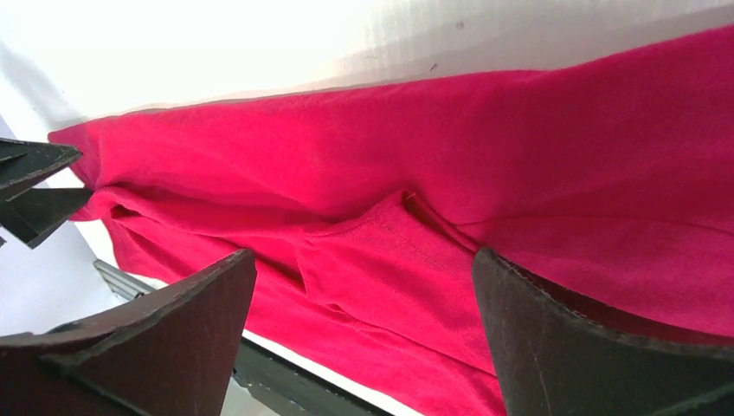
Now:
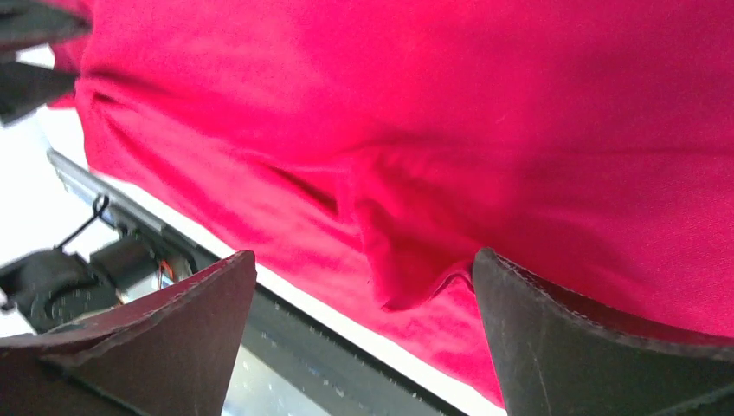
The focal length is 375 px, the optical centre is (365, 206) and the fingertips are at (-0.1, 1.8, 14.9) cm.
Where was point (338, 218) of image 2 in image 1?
[309, 291]
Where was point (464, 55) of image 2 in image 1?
[352, 167]
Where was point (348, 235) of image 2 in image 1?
[321, 306]
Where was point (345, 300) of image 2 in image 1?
[339, 360]
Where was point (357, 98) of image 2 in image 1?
[295, 198]
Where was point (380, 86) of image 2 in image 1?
[307, 188]
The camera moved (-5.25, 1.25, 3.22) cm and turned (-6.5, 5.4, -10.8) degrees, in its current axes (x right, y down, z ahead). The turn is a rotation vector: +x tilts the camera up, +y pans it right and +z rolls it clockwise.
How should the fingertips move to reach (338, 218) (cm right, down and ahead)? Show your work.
Match in image 1: (309, 291)
Lens distortion: small
Corrected for the turn = (309, 291) rotated by (6.5, -5.4, 10.8) degrees = (263, 233)
Shift in x = 263 - 338 = -75 px
Pixels from centre = 263 - 365 = -102 px
Depth = (focal length * move right - pixels from centre * move ahead) / shift = (375 * (-5.25) - (-102) * 3.22) / (-75) = (-1968.75 - (-328.44)) / (-75) = -1640.31 / (-75) = 21.9 cm
Right of the camera = (x - centre x) * depth / focal length = (338 - 365) * 21.9 / 375 = -1.6 cm
Down from the camera = (y - centre y) * depth / focal length = (218 - 206) * 21.9 / 375 = 0.7 cm
From the fingertips = (right, down, depth) - fingertips = (-1.6, 0.7, 21.9) - (-0.1, 1.8, 14.9) = (-1.5, -1.1, 7.0) cm
Is that point where the fingertips would close? no
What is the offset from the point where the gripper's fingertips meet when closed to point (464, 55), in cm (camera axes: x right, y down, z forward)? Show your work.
Match in image 1: (352, 167)
Lens distortion: small
Corrected for the turn = (352, 167) rotated by (6.5, -5.4, 10.8) degrees = (328, 118)
Shift in x = 328 - 464 = -136 px
Pixels from centre = 328 - 365 = -37 px
Depth = (focal length * move right - pixels from centre * move ahead) / shift = (375 * (-5.25) - (-37) * 3.22) / (-136) = (-1968.75 - (-119.14)) / (-136) = -1849.61 / (-136) = 13.6 cm
Right of the camera = (x - centre x) * depth / focal length = (464 - 365) * 13.6 / 375 = 3.6 cm
Down from the camera = (y - centre y) * depth / focal length = (55 - 206) * 13.6 / 375 = -5.5 cm
From the fingertips = (right, down, depth) - fingertips = (3.6, -5.5, 13.6) - (-0.1, 1.8, 14.9) = (3.7, -7.3, -1.3) cm
Is that point where the fingertips would close? no
